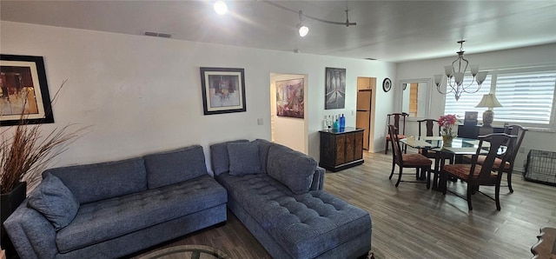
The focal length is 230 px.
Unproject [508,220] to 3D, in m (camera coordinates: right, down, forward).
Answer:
(2.80, 1.10, 2.80)

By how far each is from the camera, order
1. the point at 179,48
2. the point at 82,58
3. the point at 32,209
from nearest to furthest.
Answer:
the point at 32,209 < the point at 82,58 < the point at 179,48

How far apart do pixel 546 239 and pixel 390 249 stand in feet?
4.17

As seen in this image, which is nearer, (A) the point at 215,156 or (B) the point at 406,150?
(A) the point at 215,156

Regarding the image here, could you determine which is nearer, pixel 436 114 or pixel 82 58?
pixel 82 58

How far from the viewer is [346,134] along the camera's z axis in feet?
15.3

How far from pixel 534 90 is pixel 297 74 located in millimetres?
4344

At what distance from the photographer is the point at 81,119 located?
2643mm

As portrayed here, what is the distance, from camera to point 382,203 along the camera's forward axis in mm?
3293

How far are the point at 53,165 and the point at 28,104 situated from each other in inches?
27.0

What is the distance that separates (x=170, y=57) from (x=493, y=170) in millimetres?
4808

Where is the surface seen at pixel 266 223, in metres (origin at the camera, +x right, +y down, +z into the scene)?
(-0.11, 0.89, 2.17)

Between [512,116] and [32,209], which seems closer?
[32,209]

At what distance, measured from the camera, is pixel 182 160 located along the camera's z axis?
3.00m

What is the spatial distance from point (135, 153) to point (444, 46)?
16.5 feet

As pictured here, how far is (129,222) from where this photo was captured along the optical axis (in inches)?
84.8

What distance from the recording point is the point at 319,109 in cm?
481

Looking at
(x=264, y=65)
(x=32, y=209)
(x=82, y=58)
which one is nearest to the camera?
(x=32, y=209)

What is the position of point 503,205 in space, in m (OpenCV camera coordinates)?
(3.09, 1.04, 3.16)

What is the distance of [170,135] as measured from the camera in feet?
10.5

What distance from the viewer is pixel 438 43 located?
3615 mm

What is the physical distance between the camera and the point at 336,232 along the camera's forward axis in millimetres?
1932

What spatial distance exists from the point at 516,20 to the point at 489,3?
929mm
